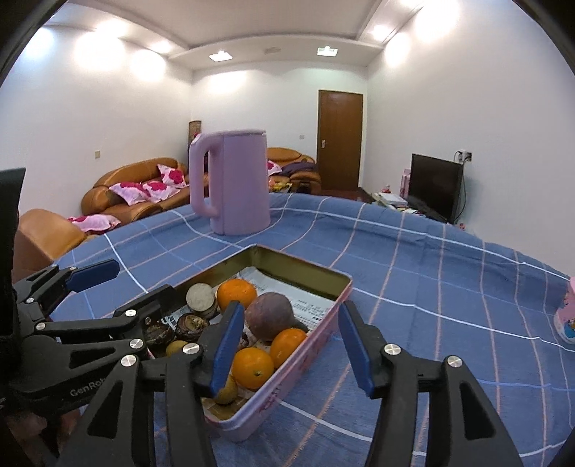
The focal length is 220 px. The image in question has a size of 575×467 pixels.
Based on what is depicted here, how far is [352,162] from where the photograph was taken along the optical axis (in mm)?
4135

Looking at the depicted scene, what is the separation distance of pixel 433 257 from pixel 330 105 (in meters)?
4.27

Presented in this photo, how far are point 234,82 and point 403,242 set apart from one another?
4.67 metres

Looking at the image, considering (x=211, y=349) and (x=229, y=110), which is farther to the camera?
(x=229, y=110)

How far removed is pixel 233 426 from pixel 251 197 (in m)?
0.40

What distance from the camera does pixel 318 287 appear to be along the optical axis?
26.9 centimetres

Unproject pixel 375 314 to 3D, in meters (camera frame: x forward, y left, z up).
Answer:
(0.237, -0.105, -0.095)

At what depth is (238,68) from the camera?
11.544 ft

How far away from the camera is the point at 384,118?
286.8 centimetres

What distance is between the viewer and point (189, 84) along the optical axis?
3.57m

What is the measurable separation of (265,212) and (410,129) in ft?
8.09

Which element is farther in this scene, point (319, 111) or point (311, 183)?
point (319, 111)

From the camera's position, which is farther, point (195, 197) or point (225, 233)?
point (225, 233)

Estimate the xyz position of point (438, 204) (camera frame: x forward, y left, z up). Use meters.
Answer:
(1.433, -1.165, 0.247)

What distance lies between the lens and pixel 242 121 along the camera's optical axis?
3930 millimetres

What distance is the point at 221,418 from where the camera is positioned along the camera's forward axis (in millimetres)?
122

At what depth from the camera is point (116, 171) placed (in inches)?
77.21

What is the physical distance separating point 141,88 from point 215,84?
1.76 metres

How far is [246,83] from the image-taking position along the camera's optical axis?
364.4 cm

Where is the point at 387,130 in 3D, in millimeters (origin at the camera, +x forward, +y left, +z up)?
(2808, -1465, 1551)

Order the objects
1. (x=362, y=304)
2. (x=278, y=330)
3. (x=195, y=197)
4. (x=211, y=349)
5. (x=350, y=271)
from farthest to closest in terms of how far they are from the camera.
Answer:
1. (x=195, y=197)
2. (x=350, y=271)
3. (x=362, y=304)
4. (x=278, y=330)
5. (x=211, y=349)

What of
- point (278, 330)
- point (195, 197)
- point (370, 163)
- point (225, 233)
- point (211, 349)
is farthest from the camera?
point (370, 163)

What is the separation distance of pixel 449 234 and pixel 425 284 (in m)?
0.13
